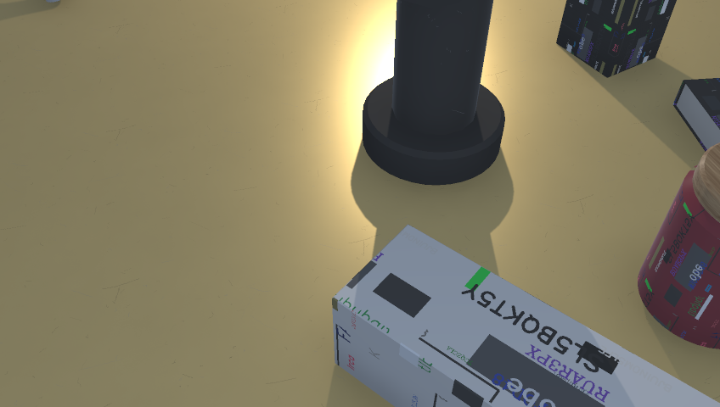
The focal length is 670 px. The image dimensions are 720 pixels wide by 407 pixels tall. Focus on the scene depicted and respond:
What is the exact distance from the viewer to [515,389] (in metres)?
0.331

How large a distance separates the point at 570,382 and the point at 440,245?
0.107 m

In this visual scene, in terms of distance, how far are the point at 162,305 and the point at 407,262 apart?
17.6 centimetres

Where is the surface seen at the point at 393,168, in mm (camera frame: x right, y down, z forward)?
(27, -28, 529)

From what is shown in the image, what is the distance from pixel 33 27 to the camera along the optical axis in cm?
69.5

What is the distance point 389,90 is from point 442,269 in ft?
0.734

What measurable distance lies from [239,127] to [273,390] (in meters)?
0.257

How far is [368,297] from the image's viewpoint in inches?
14.58

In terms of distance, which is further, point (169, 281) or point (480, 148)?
point (480, 148)

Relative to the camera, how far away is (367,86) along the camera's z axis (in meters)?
0.624

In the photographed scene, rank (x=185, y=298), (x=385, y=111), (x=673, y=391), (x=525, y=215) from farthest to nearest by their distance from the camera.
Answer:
(x=385, y=111) > (x=525, y=215) > (x=185, y=298) > (x=673, y=391)

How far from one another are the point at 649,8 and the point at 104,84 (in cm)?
50.3

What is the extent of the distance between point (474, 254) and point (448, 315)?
0.127m

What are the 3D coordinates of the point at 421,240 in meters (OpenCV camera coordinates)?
(0.037, 0.022, 0.399)

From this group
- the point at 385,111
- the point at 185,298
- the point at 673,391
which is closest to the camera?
the point at 673,391

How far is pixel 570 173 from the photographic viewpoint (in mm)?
543

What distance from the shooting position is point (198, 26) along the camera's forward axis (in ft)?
2.287

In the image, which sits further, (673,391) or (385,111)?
(385,111)

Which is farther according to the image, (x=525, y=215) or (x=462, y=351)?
(x=525, y=215)

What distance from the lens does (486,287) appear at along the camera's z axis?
0.375 meters

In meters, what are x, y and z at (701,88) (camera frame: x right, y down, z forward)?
(0.295, -0.099, 0.577)

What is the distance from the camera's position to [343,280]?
1.530ft

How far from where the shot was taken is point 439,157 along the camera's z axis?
0.508 meters
